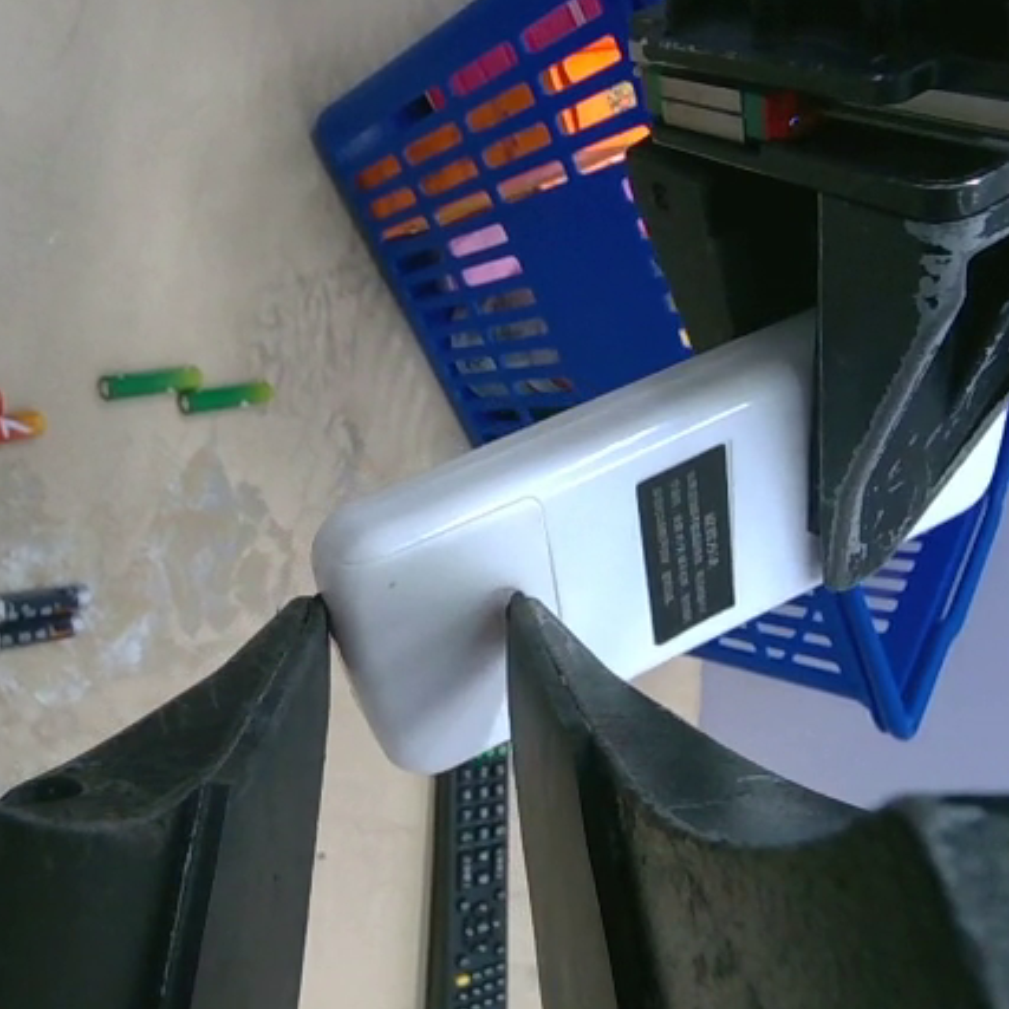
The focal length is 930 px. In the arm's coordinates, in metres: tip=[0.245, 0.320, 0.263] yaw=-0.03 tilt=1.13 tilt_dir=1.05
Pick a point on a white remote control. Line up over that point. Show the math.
White remote control: pixel (594, 535)
Where the gripper would land: (416, 612)
Offset right in the picture ~ 0.017 m
Offset up in the picture ~ 0.013 m
Picture right, in the arm's axes = (cos(yaw), sin(yaw)) = (cos(-0.03), sin(-0.03)) = (1.000, -0.030)
Picture up, in the arm's axes = (-sin(yaw), cos(yaw)) = (0.030, 1.000)
Move = offset right * picture right + offset up * picture up = 0.017 * (1.000, -0.030) + 0.013 * (0.030, 1.000) = (0.017, 0.012) m
Goal = tip + move = (0.245, 0.320) + (0.017, 0.012) = (0.262, 0.332) m
Distance to move = sqrt(0.017**2 + 0.012**2) = 0.021 m
Lined up before the move (within 0.02 m)? 0.021 >= 0.02, so no
